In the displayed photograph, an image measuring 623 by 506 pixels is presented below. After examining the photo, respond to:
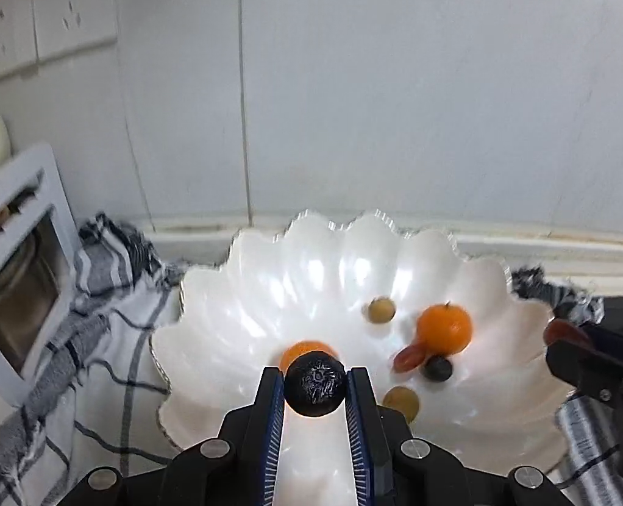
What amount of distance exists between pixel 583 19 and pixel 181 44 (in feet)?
1.201

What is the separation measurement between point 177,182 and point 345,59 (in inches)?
7.45

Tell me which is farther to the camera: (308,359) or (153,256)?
(153,256)

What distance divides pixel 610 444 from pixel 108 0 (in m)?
0.540

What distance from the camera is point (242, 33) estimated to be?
10.23 inches

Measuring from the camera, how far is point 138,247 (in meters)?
0.337

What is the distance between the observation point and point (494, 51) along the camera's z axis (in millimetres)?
266

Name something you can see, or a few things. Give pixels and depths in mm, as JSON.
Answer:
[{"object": "metal pot", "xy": [11, 269], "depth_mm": 238}, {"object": "dark round fruit", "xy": [438, 367], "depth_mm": 265}, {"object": "red date", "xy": [408, 358], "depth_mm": 271}, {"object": "white scalloped bowl", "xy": [258, 295], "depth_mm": 300}, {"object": "checked cloth", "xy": [13, 447], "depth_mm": 184}, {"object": "black wrinkled round fruit", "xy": [316, 385], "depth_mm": 113}]

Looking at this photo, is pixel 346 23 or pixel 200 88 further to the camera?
pixel 200 88

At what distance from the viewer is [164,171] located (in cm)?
33.0

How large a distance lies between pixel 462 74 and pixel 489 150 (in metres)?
0.081

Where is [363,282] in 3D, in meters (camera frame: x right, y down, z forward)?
(0.047, 0.027, 0.337)

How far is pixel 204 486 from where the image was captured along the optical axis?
59mm

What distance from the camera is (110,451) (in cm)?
21.3

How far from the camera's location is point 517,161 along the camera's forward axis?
1.079 ft

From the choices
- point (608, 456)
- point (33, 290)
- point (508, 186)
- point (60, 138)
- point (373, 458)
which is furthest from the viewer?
point (508, 186)

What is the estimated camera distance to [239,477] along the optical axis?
6.7cm

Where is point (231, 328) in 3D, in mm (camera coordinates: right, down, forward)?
(-60, 56, 275)
